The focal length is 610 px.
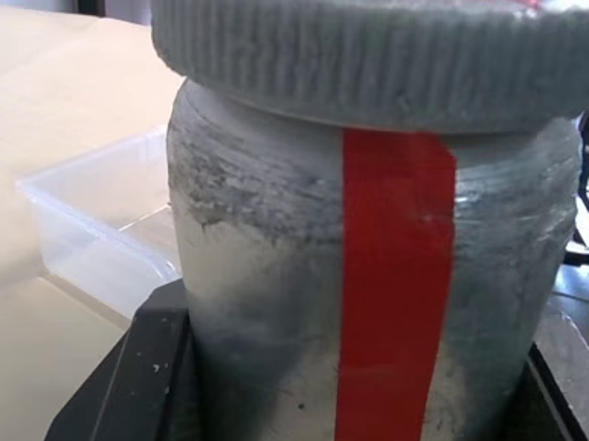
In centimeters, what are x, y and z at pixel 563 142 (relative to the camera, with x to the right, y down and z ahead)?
(2.7, -0.8, 6.1)

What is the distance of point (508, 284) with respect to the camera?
2.35 inches

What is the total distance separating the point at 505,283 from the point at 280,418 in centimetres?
2.9

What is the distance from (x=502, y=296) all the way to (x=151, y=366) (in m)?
0.039

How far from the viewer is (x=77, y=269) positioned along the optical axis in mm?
269

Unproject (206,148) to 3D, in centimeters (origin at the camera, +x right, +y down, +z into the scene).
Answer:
(-0.9, -0.7, 6.1)

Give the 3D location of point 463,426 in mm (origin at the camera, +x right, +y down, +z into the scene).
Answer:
(19, 23, 67)

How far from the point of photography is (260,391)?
66mm

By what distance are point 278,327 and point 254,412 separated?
0.014 meters

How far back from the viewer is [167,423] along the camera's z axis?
2.42 inches

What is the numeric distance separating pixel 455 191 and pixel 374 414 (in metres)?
0.025

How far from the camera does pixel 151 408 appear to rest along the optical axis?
0.063m

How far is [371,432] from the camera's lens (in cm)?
6.4

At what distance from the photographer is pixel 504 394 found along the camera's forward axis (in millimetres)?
68

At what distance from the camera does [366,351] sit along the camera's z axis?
6.0cm

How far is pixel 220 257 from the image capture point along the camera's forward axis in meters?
0.062

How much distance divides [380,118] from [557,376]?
0.120ft

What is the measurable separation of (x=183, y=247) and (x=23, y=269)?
25.4cm
